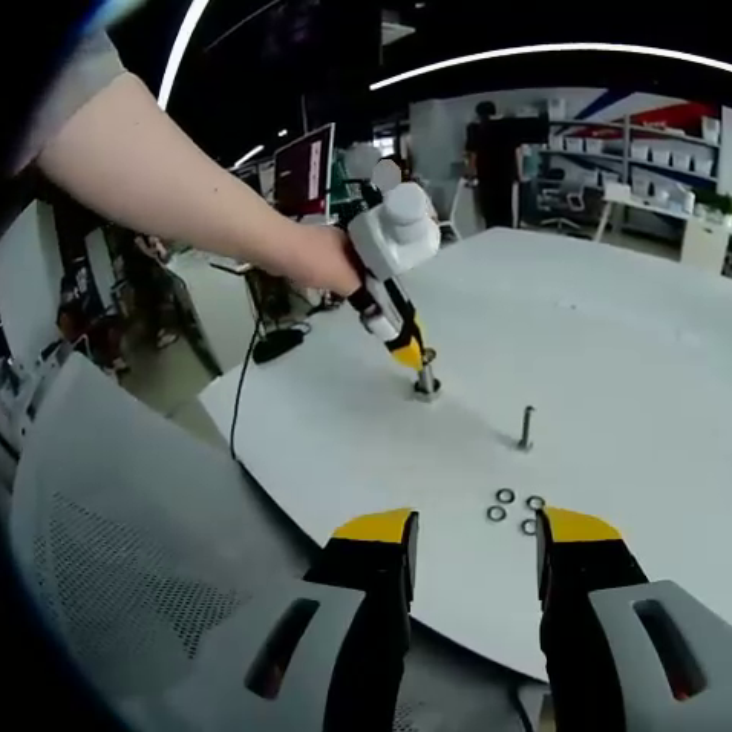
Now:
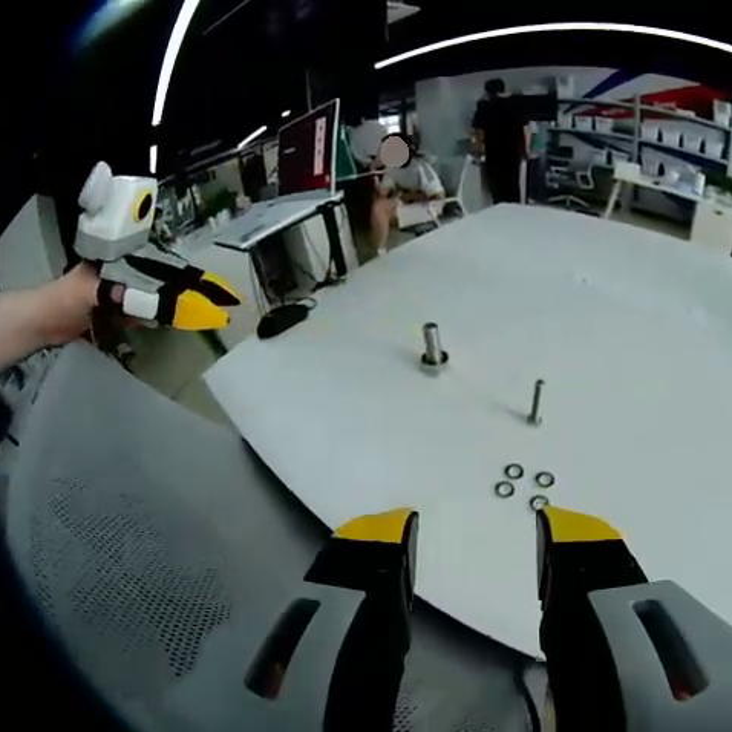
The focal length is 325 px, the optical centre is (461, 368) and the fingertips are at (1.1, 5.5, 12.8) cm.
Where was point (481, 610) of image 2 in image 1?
[478, 628]
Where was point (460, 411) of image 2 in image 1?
[452, 437]
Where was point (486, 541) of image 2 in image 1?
[479, 563]
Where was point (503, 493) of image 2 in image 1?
[495, 517]
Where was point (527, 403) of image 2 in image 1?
[518, 429]
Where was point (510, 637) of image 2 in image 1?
[505, 656]
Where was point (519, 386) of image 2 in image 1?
[510, 411]
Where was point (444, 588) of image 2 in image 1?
[439, 609]
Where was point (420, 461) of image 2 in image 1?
[413, 486]
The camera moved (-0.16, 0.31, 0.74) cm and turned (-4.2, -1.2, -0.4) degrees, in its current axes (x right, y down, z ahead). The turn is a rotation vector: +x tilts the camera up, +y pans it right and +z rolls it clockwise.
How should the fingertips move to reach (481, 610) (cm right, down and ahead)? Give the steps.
Match in image 1: (478, 628)
Lens distortion: too large to triangulate
Depth ≈ 19.4 cm
Right of the camera ≈ 1.5 cm
Down from the camera ≈ 18.2 cm
Offset = (right, down, depth) - fingertips = (1.5, 18.2, 19.4) - (1.1, 5.5, 12.8) = (0.4, 12.7, 6.6) cm
Is that point where the fingertips would close? no
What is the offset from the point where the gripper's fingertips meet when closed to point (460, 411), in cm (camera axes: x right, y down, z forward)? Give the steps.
Match in image 1: (452, 437)
Lens distortion: small
Corrected for the turn = (452, 437) rotated by (4.2, 1.2, 0.4) degrees = (458, 412)
Shift in x = 458 - 460 = -2 px, too small to triangulate
Depth ≈ 35.3 cm
Right of the camera = (x - centre x) * depth / focal length = (460 - 461) * 35.3 / 325 = -0.1 cm
Down from the camera = (y - centre y) * depth / focal length = (411 - 368) * 35.3 / 325 = 4.7 cm
Offset = (right, down, depth) - fingertips = (-0.1, 4.7, 35.3) - (1.1, 5.5, 12.8) = (-1.2, -0.8, 22.5) cm
Is that point where the fingertips would close? no
